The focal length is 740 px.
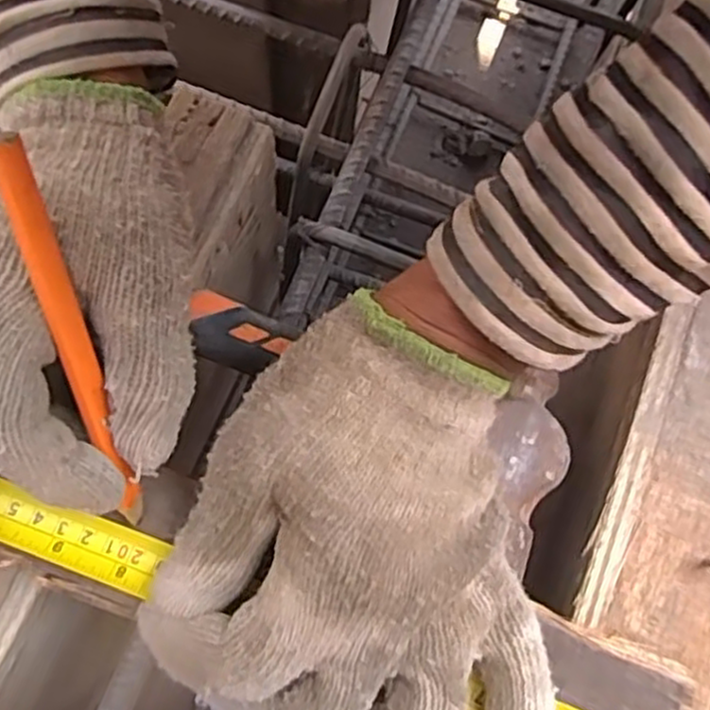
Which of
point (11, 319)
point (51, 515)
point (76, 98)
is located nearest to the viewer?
point (11, 319)

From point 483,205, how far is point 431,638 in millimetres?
135

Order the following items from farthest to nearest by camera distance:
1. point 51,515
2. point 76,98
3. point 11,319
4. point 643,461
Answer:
point 643,461, point 51,515, point 76,98, point 11,319

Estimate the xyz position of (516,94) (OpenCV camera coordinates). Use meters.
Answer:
(0.172, -0.284, 0.835)

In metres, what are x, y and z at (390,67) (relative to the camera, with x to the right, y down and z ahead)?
(0.018, -0.156, 0.407)

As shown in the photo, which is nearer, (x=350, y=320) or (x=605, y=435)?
(x=350, y=320)

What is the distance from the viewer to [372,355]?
22.8 centimetres

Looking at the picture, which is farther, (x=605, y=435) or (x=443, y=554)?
(x=605, y=435)

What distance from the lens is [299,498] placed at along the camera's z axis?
222mm

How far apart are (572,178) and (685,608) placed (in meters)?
0.187

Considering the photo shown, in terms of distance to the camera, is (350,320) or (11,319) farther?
(350,320)

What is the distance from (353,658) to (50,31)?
0.220 metres

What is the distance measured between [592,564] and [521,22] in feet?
2.399

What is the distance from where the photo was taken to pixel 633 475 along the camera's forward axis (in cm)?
32.0

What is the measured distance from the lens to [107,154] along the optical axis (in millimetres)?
231

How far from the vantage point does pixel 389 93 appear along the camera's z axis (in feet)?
1.320

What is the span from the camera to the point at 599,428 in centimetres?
36.4

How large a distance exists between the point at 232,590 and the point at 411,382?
0.093 meters

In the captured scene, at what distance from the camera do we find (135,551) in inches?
10.56

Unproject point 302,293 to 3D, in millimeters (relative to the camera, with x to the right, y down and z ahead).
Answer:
(-27, -30, 365)

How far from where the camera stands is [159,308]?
233mm

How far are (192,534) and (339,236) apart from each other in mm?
174

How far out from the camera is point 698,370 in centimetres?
33.7
